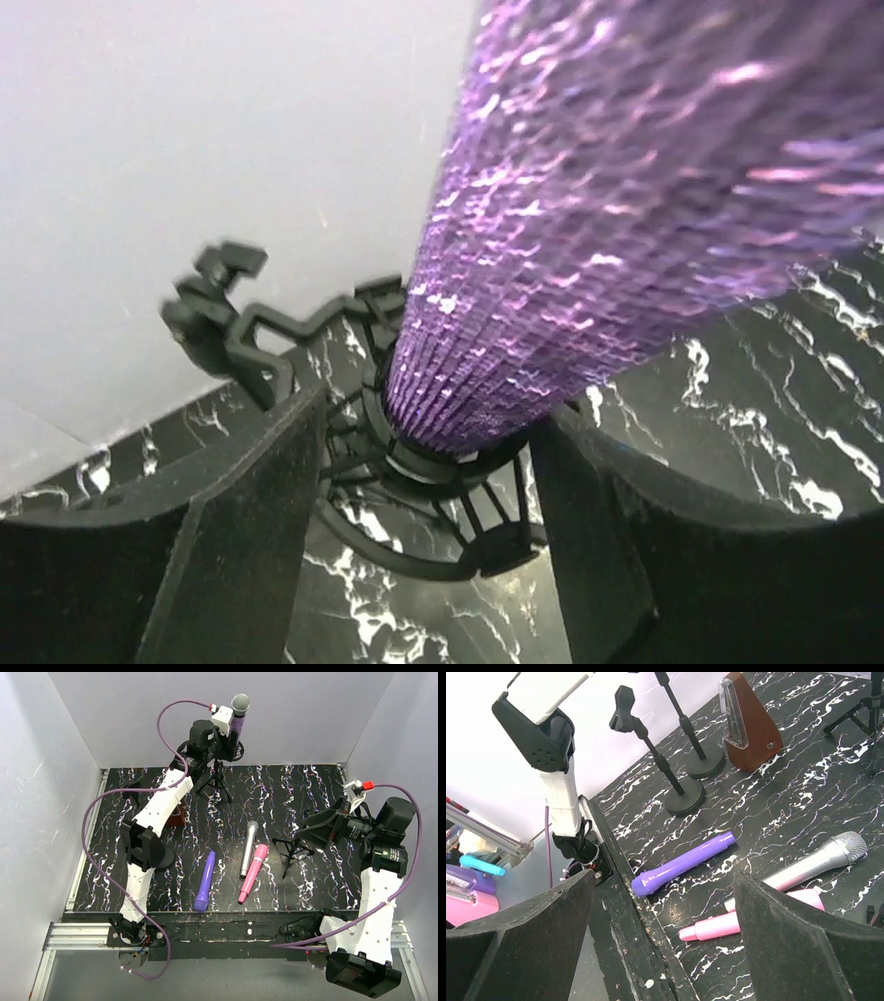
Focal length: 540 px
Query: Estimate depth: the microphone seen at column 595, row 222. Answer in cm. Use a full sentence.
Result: From the lens, the microphone seen at column 595, row 222 is about 5.9 centimetres away.
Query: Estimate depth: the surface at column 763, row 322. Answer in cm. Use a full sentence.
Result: From the lens, the surface at column 763, row 322 is about 50.4 centimetres away.
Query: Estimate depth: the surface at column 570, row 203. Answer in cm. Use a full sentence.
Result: From the lens, the surface at column 570, row 203 is about 6.0 centimetres away.
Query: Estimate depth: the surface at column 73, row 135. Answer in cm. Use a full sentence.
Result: From the lens, the surface at column 73, row 135 is about 27.1 centimetres away.
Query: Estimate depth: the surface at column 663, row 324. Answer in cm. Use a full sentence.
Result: From the lens, the surface at column 663, row 324 is about 6.8 centimetres away.
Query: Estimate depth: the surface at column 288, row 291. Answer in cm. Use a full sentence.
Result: From the lens, the surface at column 288, row 291 is about 45.2 centimetres away.
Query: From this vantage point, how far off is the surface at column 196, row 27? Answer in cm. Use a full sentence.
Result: The range from the camera to the surface at column 196, row 27 is 26.2 centimetres.
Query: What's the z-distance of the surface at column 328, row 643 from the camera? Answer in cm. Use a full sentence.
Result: The surface at column 328, row 643 appears at a camera distance of 39.5 centimetres.
